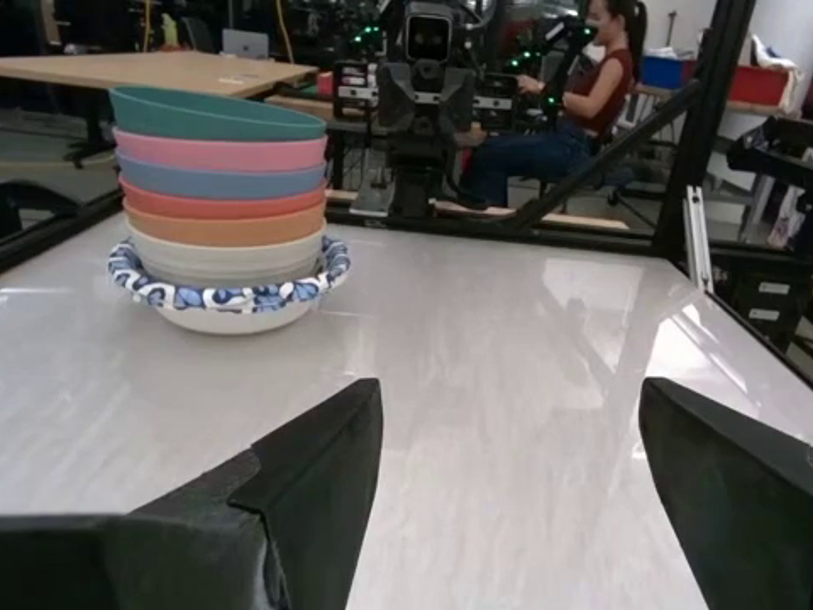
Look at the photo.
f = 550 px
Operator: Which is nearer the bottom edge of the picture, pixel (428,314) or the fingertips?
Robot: the fingertips
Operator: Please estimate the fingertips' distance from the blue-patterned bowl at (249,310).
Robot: 14.2 inches
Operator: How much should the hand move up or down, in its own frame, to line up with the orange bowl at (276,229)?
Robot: 1.2 inches down
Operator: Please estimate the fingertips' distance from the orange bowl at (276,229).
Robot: 14.2 inches
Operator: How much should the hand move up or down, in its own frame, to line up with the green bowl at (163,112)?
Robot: 2.2 inches up
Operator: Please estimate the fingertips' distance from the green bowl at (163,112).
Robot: 14.5 inches
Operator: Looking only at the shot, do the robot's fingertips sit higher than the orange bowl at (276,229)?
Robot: no
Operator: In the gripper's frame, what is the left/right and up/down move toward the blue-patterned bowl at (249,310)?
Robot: 6.9 inches left / 3.5 inches down
